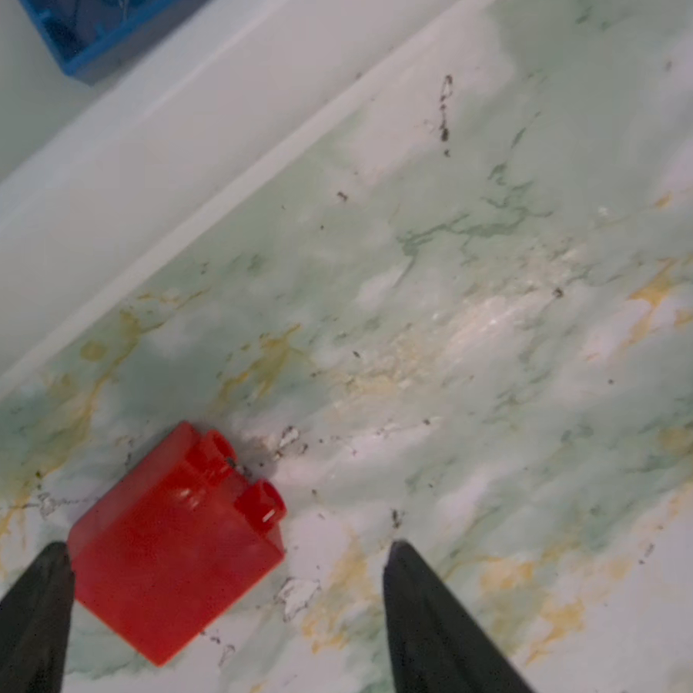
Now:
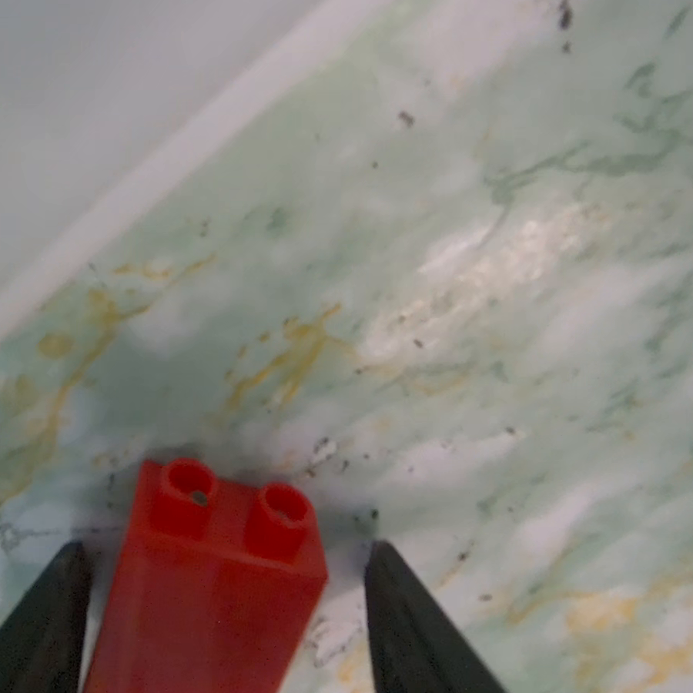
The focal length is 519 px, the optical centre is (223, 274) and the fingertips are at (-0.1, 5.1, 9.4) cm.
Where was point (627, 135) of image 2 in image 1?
[492, 210]
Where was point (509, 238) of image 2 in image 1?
[416, 279]
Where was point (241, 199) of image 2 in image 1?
[231, 248]
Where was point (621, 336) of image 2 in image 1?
[501, 350]
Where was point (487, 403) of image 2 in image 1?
[408, 400]
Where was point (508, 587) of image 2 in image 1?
[434, 551]
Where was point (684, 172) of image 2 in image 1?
[533, 236]
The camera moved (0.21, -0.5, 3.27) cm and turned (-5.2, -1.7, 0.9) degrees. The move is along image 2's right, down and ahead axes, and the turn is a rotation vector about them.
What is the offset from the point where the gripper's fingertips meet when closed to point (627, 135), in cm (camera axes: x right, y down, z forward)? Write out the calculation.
In image 1: (492, 210)
Lens distortion: small
Corrected for the turn = (492, 210) rotated by (5.2, 1.7, -0.9) degrees = (515, 156)
Disparity in x = 515 - 627 = -112 px
Pixels from centre = 515 - 223 = 292 px
Depth = (focal length × move right - pixels from centre × move ahead) / disparity = (519 × 0.21 - 292 × 3.27) / (-112) = (108.99 - 954.84) / (-112) = -845.85 / (-112) = 7.6 cm
Right of the camera = (x - centre x) × depth / focal length = (627 - 223) × 7.6 / 519 = 5.9 cm
Down from the camera = (y - centre y) × depth / focal length = (135 - 274) × 7.6 / 519 = -2.0 cm
From the fingertips = (right, down, depth) - fingertips = (5.9, -2.0, 7.6) - (-0.1, 5.1, 9.4) = (6.0, -7.1, -1.8) cm
Would the fingertips close on that exact spot? no
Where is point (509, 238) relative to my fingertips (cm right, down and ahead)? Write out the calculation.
In image 1: (416, 279)
Lens distortion: small
Corrected for the turn = (416, 279) rotated by (5.2, 1.7, -0.9) degrees = (434, 228)
Disparity in x = 434 - 509 = -75 px
Pixels from centre = 434 - 223 = 211 px
Depth = (focal length × move right - pixels from centre × move ahead) / disparity = (519 × 0.21 - 211 × 3.27) / (-75) = (108.99 - 689.97) / (-75) = -580.98 / (-75) = 7.7 cm
Right of the camera = (x - centre x) × depth / focal length = (509 - 223) × 7.7 / 519 = 4.2 cm
Down from the camera = (y - centre y) × depth / focal length = (238 - 274) × 7.7 / 519 = -0.5 cm
From the fingertips = (right, down, depth) - fingertips = (4.2, -0.5, 7.7) - (-0.1, 5.1, 9.4) = (4.3, -5.6, -1.7) cm
Would the fingertips close on that exact spot? no
